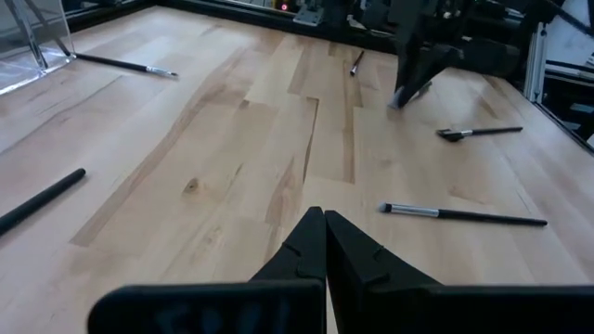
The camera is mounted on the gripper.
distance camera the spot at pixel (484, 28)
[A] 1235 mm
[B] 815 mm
[B]
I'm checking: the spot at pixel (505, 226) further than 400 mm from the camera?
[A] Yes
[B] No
[B]
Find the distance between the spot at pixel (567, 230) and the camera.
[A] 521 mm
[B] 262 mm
[B]
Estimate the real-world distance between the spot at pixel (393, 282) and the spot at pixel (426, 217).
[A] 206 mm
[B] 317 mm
[A]
